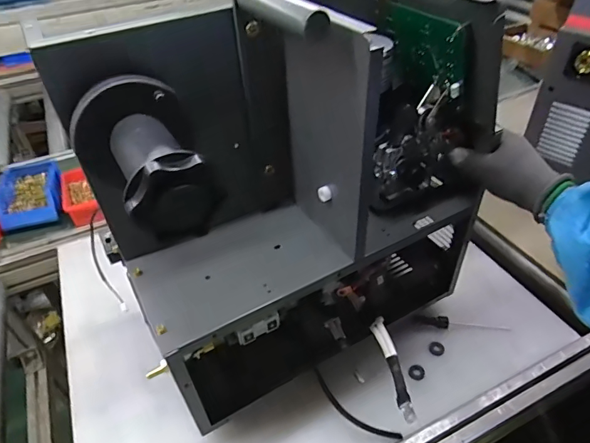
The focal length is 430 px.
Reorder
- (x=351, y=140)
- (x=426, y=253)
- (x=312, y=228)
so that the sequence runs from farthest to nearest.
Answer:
(x=426, y=253) → (x=312, y=228) → (x=351, y=140)

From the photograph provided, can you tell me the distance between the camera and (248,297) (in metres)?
0.452

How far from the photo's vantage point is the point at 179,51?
452 mm

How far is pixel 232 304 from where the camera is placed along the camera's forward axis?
1.472 ft

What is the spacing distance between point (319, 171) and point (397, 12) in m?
0.202

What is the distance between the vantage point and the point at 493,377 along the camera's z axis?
1.947ft

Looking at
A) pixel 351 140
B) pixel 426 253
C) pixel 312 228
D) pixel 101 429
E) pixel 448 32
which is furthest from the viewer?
pixel 426 253

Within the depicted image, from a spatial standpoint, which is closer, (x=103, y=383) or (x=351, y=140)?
(x=351, y=140)

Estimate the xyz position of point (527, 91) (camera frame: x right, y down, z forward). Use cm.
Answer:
(67.1, -37.6, 124.4)

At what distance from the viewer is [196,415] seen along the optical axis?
492mm

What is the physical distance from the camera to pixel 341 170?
1.416ft

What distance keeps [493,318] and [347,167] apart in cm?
39.2

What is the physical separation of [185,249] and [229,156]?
4.76 inches

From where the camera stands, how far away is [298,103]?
0.456 metres

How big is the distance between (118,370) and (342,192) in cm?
42.5

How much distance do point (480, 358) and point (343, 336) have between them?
0.233m

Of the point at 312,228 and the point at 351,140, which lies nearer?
the point at 351,140

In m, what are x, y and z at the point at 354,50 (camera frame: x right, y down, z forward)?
(0.047, -0.135, 0.343)

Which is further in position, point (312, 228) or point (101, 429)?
point (101, 429)

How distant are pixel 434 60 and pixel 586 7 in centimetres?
44.1

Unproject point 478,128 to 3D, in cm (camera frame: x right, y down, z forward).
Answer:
(21.0, -10.7, 49.2)

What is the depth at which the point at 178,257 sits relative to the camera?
19.51 inches

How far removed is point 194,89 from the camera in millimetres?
471
